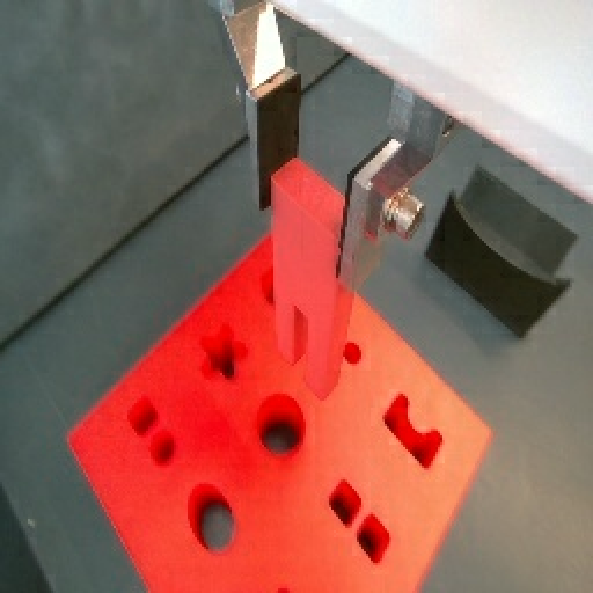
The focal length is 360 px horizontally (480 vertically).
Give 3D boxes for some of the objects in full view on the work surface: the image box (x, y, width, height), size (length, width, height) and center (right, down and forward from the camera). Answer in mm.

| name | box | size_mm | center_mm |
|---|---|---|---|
| black curved block | [426, 169, 151, 167] | [117, 116, 62] | [226, -48, 392] |

